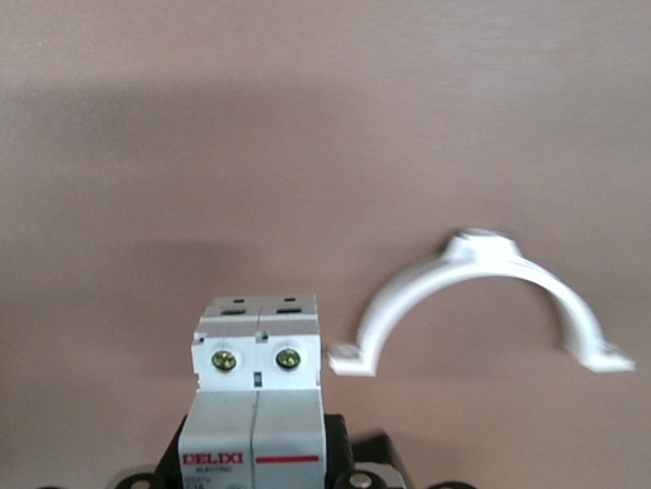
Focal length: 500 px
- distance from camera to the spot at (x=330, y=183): 10.0 in
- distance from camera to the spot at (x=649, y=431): 11.8 in
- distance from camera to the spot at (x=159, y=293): 10.7 in
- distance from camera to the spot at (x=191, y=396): 11.5 in
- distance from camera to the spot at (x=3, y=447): 12.0 in
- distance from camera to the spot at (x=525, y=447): 11.9 in
